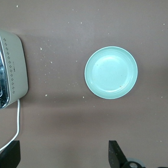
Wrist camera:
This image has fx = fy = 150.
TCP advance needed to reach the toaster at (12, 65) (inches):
12.4
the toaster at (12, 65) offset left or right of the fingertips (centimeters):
left by 18.3
